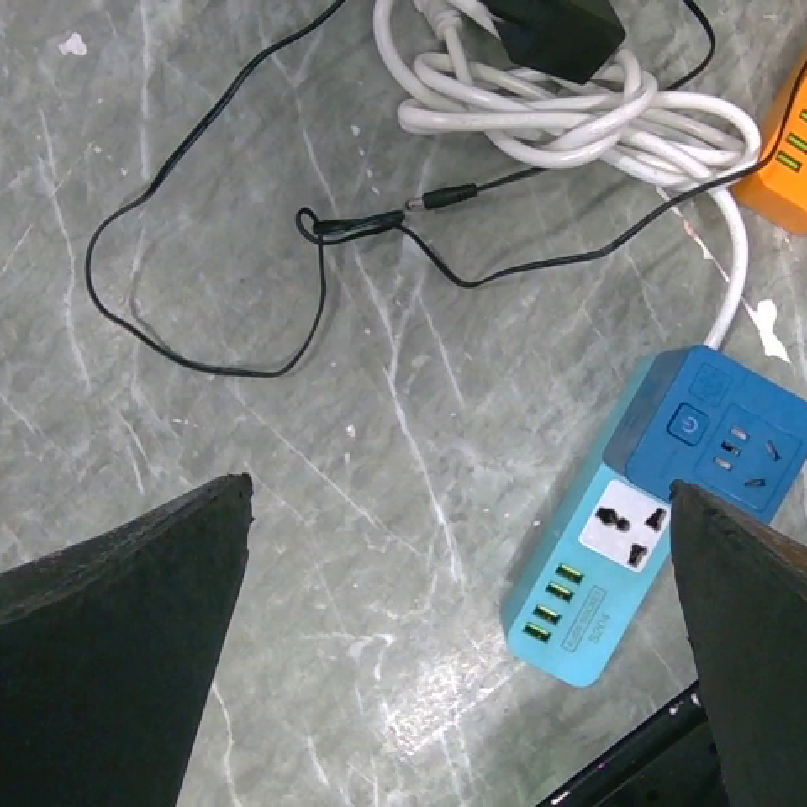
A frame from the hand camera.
If the arm must approach the black adapter from the side without crossing over the blue power strip in the image, should it come from the right or left?
Answer: Left.
If a strip of tape covers one side edge of the picture far enough to hide the black adapter but not the blue power strip, which edge is it on: right or left?
Answer: Left.
